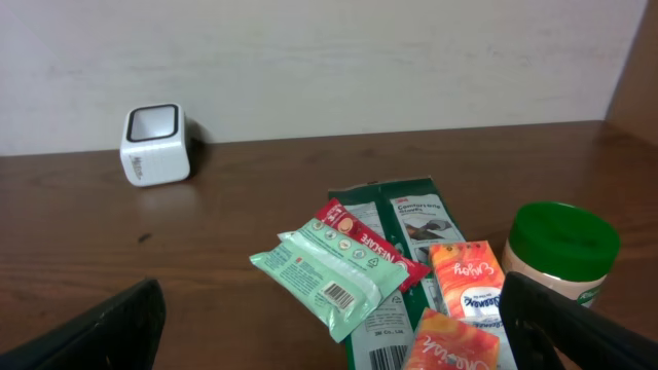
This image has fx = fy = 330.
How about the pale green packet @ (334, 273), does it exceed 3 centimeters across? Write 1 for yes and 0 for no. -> 1
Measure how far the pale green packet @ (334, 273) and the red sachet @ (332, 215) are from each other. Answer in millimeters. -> Straight line: 99 millimeters.
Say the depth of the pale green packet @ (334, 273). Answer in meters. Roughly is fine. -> 0.29 meters.
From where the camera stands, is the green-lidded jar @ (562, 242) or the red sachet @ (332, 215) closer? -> It's the green-lidded jar.
